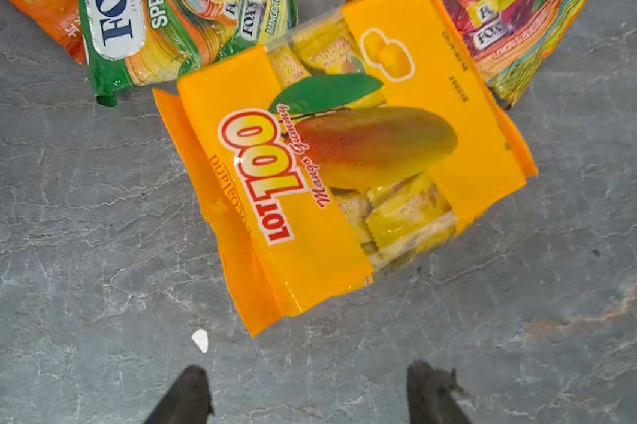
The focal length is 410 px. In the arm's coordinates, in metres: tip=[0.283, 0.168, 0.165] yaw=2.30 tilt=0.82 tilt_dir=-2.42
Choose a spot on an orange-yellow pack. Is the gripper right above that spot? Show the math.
Orange-yellow pack: pixel (351, 147)
Where the gripper would land: (297, 346)
Offset right in the image ~ 0.028 m
Offset up in the image ~ 0.094 m
Image right, in the arm's axes = (cos(yaw), sin(yaw)) = (cos(2.30), sin(2.30)) = (-0.666, 0.746)
Image up, in the arm's axes = (-sin(yaw), cos(yaw)) = (-0.746, -0.666)
Move = offset right * image right + offset up * image up = 0.028 * (-0.666, 0.746) + 0.094 * (-0.746, -0.666) = (-0.089, -0.042) m
Goal = tip + move = (0.283, 0.168) + (-0.089, -0.042) = (0.194, 0.126) m
Distance to move = sqrt((-0.089)**2 + (-0.042)**2) = 0.098 m
Lined up (within 0.02 m)? 0.098 >= 0.02, so no
